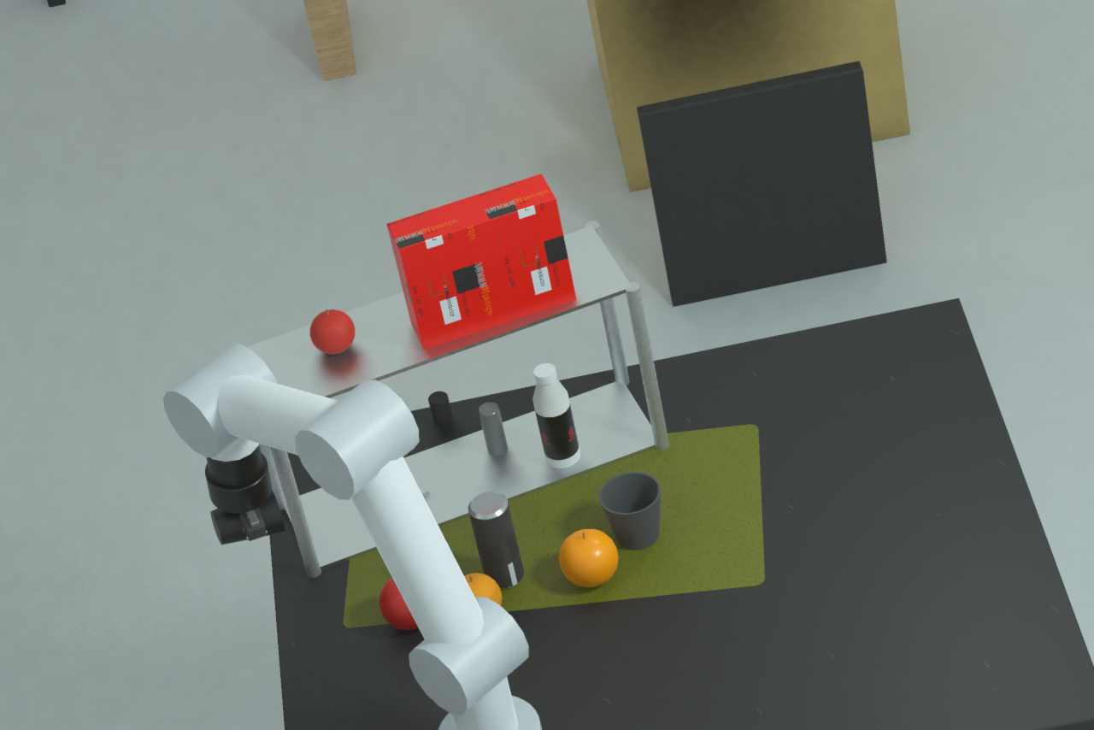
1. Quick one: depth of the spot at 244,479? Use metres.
It's 4.06 m away.
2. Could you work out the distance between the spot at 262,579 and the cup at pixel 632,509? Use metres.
I'd say 1.60 m.
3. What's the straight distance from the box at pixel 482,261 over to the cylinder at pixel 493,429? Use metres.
Approximately 0.34 m.
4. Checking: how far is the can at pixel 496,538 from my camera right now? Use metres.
Close to 4.19 m.
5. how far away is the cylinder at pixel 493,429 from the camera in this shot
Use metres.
That's 4.42 m.
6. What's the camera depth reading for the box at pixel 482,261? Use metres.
I'd say 4.16 m.
